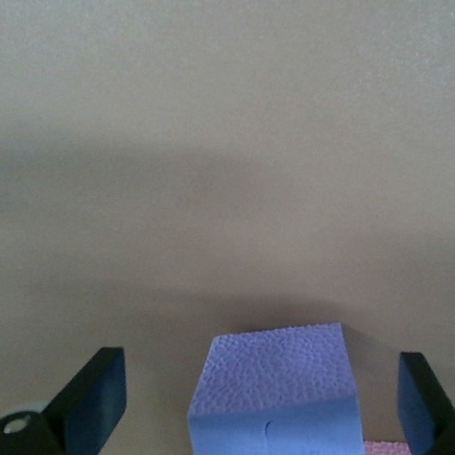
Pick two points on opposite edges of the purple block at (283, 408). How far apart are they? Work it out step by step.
True span ≈ 5.5 cm
Edge pixels: (187, 419), (358, 400)
Span in the image = sqrt((358 - 187)^2 + (419 - 400)^2) = 172 px
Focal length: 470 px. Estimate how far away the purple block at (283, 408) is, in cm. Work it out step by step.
Depth = focal length * true span / span in the image = 470 * 5.5 / 172 = 15.0 cm
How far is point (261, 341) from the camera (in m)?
0.195
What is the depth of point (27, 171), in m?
0.196
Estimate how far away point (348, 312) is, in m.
0.208
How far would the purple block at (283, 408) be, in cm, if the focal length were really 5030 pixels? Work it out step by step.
Depth = focal length * true span / span in the image = 5030 * 5.5 / 172 = 160.8 cm
